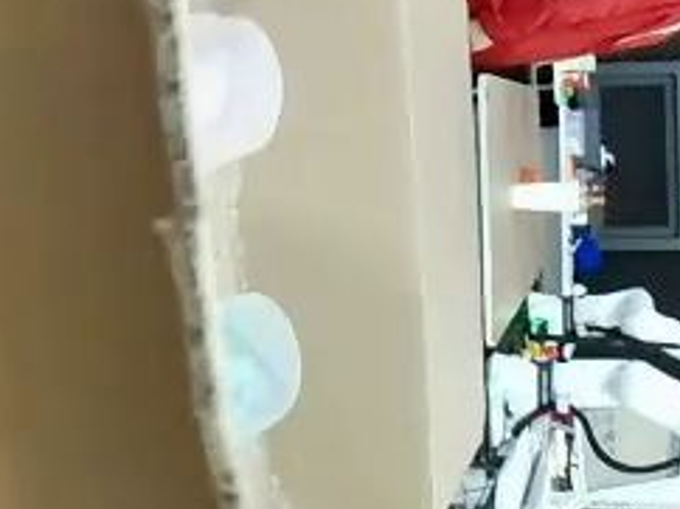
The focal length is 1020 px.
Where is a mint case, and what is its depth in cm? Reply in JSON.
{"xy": [257, 366], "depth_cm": 43.4}
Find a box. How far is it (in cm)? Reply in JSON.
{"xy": [18, 172], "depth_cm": 24.1}
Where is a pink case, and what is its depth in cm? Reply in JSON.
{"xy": [234, 91], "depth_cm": 41.1}
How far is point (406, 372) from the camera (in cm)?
48.9
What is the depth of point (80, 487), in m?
0.261
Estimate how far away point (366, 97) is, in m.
0.460
